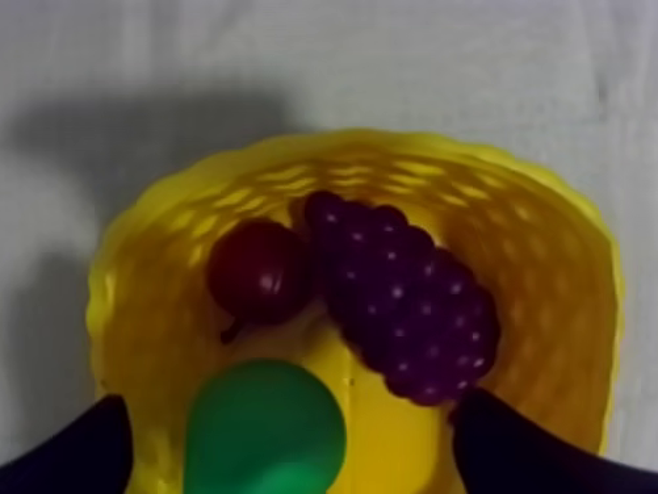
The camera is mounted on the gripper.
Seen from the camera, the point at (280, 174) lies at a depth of 0.182 m.
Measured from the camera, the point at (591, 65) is 0.263 m away.
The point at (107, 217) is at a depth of 0.271 m.
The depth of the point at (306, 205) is 0.234 m.
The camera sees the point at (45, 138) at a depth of 0.266 m.
